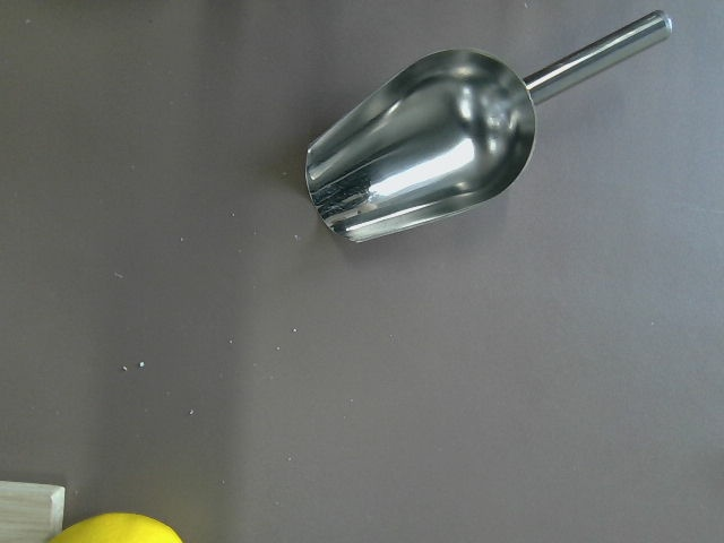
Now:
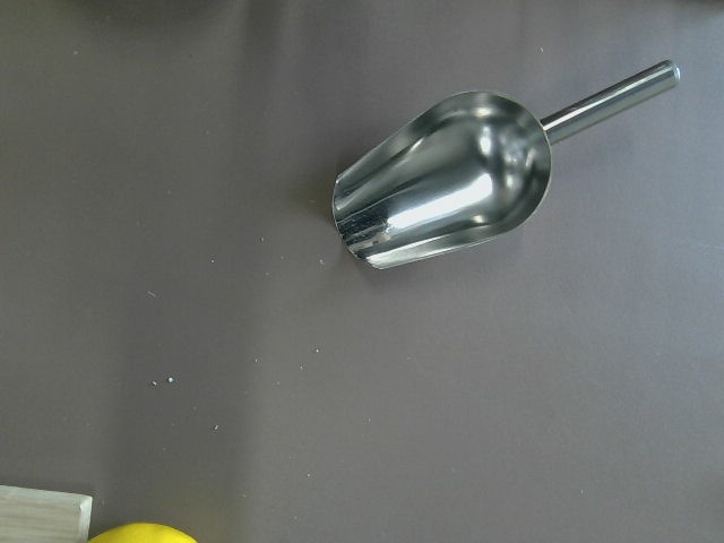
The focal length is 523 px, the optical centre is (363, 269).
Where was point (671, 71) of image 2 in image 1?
[662, 22]
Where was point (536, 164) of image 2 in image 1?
[520, 126]
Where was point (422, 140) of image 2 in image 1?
[399, 103]
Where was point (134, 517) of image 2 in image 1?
[107, 507]
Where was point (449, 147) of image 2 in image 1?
[428, 110]
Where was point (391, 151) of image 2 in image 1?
[367, 115]
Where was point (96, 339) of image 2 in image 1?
[62, 324]
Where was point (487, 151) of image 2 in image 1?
[467, 114]
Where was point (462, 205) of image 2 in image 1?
[443, 171]
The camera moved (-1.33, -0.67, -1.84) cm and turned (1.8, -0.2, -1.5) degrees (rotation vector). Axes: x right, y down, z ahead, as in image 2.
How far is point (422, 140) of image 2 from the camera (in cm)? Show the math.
Match in image 1: (399, 103)
Lens distortion: small
Without the rotation = (399, 103) rotated by (-1.8, 0.2, 1.5) degrees = (405, 122)
Shift in y = 122 - 140 = -18 px
Pixels from centre = 122 - 269 = -147 px
Depth = (focal length · move down - pixels from centre · move ahead) / shift = (523 · (-0.67) - (-147) · (-1.84)) / (-18) = (-350.41 - 270.48) / (-18) = -620.89 / (-18) = 34.5 cm
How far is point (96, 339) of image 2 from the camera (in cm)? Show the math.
Match in image 1: (62, 324)
Lens distortion: small
Without the rotation = (62, 324) rotated by (-1.8, 0.2, 1.5) degrees = (62, 333)
Shift in x = 62 - 96 = -34 px
Pixels from centre = 62 - 363 = -301 px
Depth = (focal length · move right - pixels from centre · move ahead) / shift = (523 · (-1.33) - (-301) · (-1.84)) / (-34) = (-695.59 - 553.84) / (-34) = -1249.43 / (-34) = 36.7 cm
